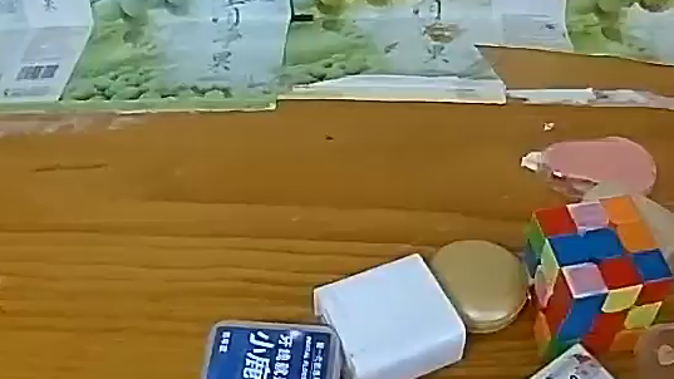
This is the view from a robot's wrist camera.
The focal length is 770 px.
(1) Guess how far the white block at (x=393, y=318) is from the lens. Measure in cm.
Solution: 34.5 cm.
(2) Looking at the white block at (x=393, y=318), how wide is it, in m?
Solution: 0.055 m.
